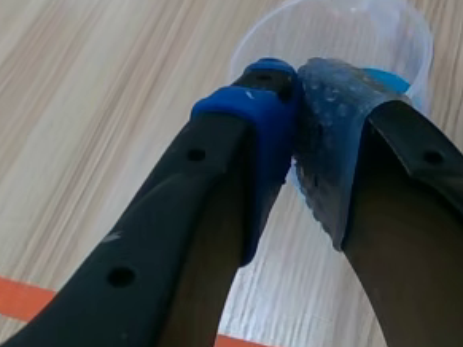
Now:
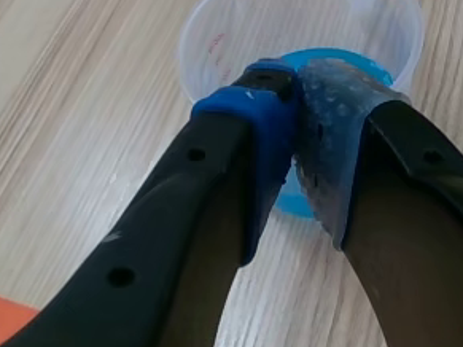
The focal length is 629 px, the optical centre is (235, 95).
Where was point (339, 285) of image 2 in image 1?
hidden
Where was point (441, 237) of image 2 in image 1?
on the gripper
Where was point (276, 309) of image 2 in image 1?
[326, 295]
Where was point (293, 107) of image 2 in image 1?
on the gripper
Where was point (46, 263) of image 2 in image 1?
hidden
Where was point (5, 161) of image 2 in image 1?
[84, 186]
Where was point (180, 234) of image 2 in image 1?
on the gripper
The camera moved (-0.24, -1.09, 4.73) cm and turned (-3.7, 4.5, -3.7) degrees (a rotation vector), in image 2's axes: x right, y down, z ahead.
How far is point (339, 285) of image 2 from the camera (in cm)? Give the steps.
In image 1: hidden, so can't triangulate
Estimated depth ≈ 26.1 cm
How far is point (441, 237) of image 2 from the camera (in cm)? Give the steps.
In image 1: it moves with the camera, so can't triangulate
Estimated depth ≈ 7.9 cm
